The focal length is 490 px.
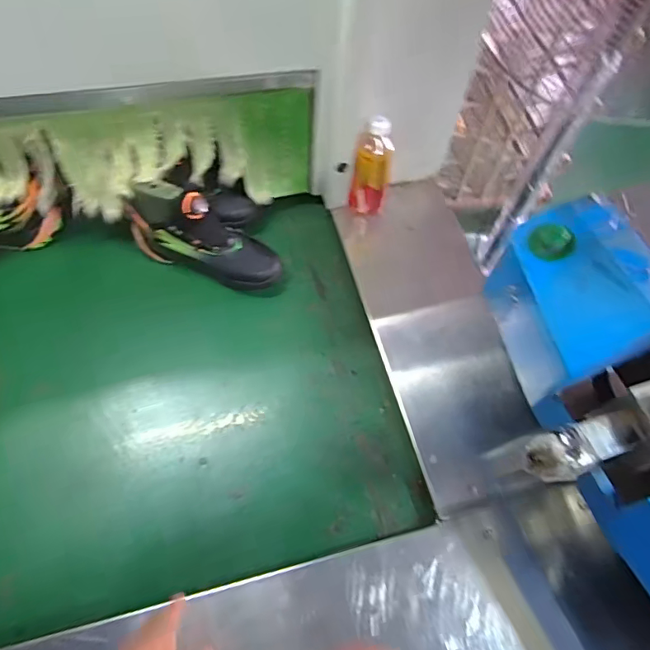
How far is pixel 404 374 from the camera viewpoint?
773mm

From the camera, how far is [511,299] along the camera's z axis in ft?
2.125

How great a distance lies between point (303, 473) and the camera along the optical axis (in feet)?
2.358

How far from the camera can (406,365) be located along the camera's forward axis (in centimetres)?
78.3

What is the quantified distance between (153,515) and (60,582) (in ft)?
0.439

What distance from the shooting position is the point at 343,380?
0.780 metres

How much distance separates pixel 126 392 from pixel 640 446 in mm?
699

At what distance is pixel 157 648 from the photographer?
1.347 ft

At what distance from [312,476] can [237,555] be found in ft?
0.478

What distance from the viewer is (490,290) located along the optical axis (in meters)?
0.693

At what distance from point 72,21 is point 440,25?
535mm

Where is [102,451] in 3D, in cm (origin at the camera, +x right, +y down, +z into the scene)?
(-32.3, 18.4, 71.4)

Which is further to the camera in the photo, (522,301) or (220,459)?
(220,459)

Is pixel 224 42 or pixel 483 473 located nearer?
pixel 483 473

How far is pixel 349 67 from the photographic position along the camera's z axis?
73.6 cm

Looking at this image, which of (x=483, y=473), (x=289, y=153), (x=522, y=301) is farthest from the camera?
(x=289, y=153)

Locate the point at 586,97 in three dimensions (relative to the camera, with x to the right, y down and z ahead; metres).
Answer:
(0.604, -0.526, 1.138)

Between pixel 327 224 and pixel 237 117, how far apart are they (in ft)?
0.833

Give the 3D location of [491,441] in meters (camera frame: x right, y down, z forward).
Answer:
(0.246, 0.173, 0.728)

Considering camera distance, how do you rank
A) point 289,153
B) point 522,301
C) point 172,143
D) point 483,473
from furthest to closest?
point 289,153, point 172,143, point 483,473, point 522,301

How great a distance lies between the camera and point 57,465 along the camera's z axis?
702 mm

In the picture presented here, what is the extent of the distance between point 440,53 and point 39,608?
37.33 inches

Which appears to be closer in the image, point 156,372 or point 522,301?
point 522,301
